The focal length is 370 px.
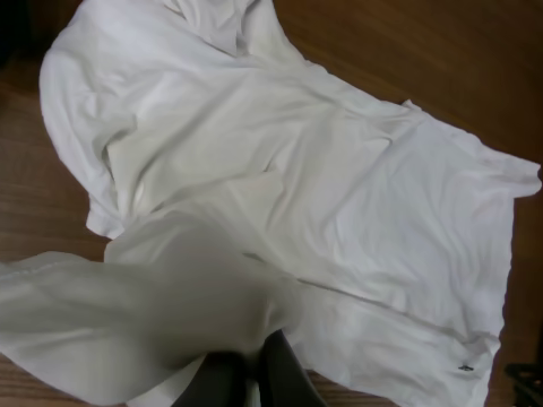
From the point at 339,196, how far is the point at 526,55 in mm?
427

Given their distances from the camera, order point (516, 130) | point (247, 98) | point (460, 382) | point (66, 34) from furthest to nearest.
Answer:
point (516, 130) > point (460, 382) > point (247, 98) > point (66, 34)

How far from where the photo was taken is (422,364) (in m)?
0.414

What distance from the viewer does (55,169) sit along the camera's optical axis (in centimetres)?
26.9

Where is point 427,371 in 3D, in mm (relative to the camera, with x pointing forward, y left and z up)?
(416, -174, -188)

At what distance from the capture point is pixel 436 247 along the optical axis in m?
0.442

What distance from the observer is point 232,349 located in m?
0.074

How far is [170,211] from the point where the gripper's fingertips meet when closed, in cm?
22.4

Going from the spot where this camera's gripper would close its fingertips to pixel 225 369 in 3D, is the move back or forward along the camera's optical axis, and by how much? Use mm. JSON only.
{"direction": "back", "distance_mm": 30}

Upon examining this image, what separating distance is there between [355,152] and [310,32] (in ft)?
0.437

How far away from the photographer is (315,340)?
1.196ft

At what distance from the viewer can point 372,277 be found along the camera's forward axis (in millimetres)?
394

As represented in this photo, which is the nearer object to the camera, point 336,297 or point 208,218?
point 208,218

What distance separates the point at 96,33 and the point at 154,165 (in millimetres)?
112

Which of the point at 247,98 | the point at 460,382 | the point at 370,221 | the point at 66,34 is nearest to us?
the point at 66,34

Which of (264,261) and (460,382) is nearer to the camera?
(264,261)

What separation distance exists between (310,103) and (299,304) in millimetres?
199

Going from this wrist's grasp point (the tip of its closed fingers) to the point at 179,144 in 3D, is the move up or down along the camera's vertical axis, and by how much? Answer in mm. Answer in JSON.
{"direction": "up", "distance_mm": 85}

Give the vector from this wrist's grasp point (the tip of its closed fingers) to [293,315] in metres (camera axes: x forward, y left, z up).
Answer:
(0.258, -0.026, -0.074)

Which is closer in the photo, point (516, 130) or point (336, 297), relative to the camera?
point (336, 297)

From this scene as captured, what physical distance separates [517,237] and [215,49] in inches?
19.90

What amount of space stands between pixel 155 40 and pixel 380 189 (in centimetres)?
26.9

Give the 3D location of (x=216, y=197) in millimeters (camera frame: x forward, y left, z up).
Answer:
(322, 49, 5)

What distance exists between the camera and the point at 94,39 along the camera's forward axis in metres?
0.281

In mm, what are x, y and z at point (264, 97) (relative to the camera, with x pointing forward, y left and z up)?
(347, 7, 100)

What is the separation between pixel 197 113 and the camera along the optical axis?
0.315 m

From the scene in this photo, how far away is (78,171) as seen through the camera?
271 mm
